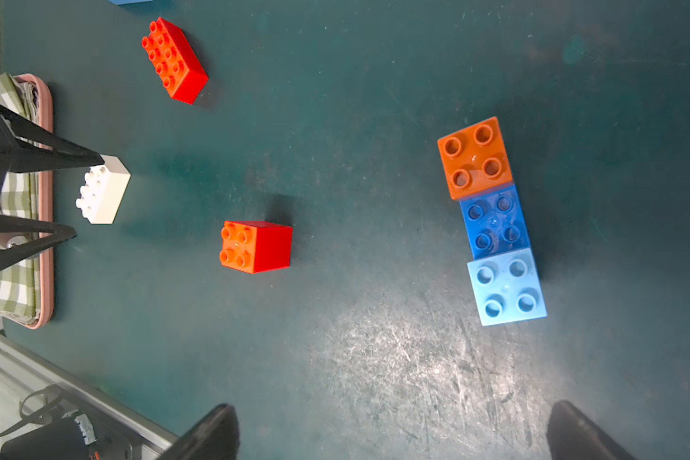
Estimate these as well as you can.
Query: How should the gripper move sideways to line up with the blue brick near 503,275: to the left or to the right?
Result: right
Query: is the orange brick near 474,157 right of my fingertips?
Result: yes
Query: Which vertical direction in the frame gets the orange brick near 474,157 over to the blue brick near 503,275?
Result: down
